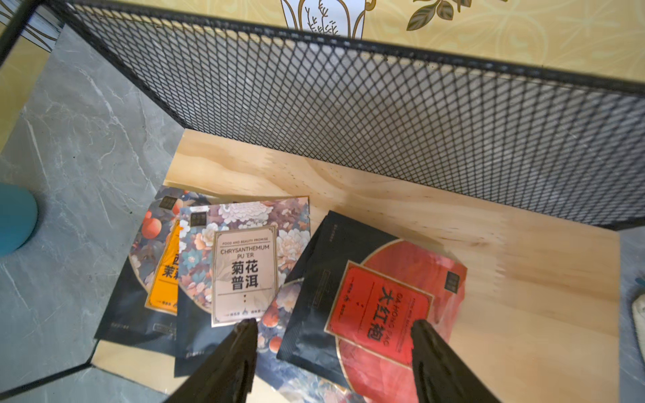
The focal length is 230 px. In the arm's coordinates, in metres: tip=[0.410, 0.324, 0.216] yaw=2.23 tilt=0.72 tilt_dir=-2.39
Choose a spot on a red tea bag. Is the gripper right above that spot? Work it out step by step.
Red tea bag: at (383, 307)
Where the gripper would land: (335, 316)
Offset right in the image: about 0.026 m
Offset up in the image: about 0.005 m
Image right, in the arm's axes = (cos(yaw), sin(yaw)) = (cos(2.23), sin(2.23)) = (-0.612, 0.790)
Image up, in the arm's axes = (-sin(yaw), cos(yaw)) = (-0.790, -0.612)
Move = offset right * image right + offset up * image up = 0.026 * (-0.612, 0.790) + 0.005 * (-0.790, -0.612) = (-0.020, 0.017) m
New position = tip + move = (0.410, 0.324) + (-0.020, 0.017) = (0.390, 0.341) m
Length of the move = sqrt((-0.020)^2 + 0.017^2) = 0.026 m
Lined up (within 0.02 m)? 0.026 >= 0.02, so no
